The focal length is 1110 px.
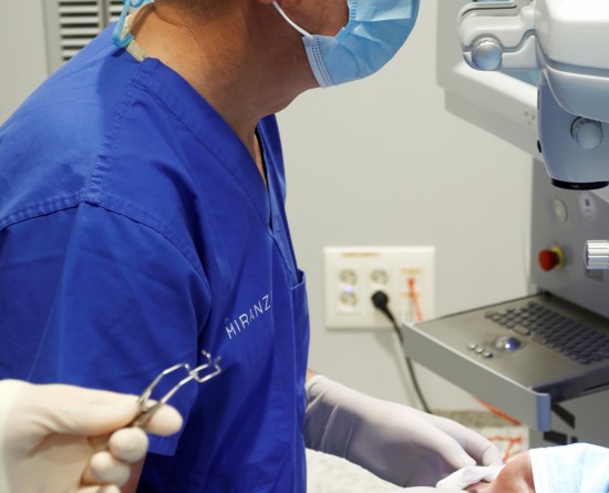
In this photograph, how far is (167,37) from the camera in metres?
1.16

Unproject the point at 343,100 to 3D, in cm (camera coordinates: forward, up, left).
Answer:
(227, 30, -8)

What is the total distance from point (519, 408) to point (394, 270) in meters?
0.84

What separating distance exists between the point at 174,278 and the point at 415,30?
4.35 ft

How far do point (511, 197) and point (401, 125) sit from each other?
28 cm

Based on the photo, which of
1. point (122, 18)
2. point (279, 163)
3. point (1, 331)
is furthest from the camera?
point (279, 163)

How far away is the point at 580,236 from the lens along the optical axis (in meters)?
1.77

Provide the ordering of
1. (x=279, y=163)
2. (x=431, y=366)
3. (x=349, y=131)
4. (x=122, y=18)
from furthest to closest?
(x=349, y=131) > (x=431, y=366) > (x=279, y=163) > (x=122, y=18)

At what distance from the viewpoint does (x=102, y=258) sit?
3.19 feet

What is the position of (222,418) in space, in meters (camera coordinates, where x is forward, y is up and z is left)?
(1.12, -0.17, 0.08)

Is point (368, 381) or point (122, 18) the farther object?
point (368, 381)

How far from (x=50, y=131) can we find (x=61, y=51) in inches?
51.7

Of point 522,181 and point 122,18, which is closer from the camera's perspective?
point 122,18

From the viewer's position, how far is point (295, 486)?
1274mm

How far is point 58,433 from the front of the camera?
680mm

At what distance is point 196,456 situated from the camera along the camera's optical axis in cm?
112

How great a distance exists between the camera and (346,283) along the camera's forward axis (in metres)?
2.39

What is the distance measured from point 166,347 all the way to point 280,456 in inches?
10.1

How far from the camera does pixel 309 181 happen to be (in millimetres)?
2334

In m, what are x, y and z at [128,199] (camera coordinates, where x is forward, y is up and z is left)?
(1.01, 0.04, 0.16)

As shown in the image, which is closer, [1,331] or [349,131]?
[1,331]

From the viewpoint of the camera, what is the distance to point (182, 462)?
112 cm

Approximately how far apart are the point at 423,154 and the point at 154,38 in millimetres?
1202
